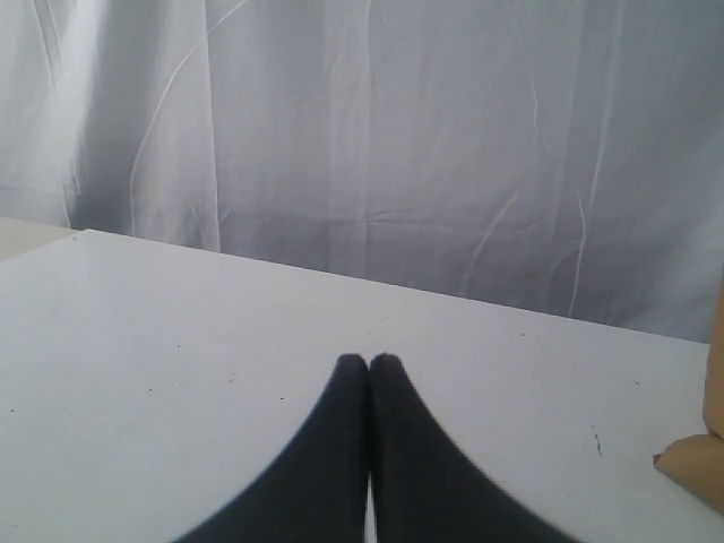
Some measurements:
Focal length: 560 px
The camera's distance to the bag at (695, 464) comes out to 42.0 cm.
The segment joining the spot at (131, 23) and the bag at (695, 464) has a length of 86.3 cm.
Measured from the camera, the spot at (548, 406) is 51.9 cm away.
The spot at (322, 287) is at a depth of 72.7 cm.
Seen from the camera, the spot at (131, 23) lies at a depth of 82.2 cm.
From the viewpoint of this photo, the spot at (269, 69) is 79.5 cm away.
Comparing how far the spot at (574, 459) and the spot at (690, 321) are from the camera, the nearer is the spot at (574, 459).
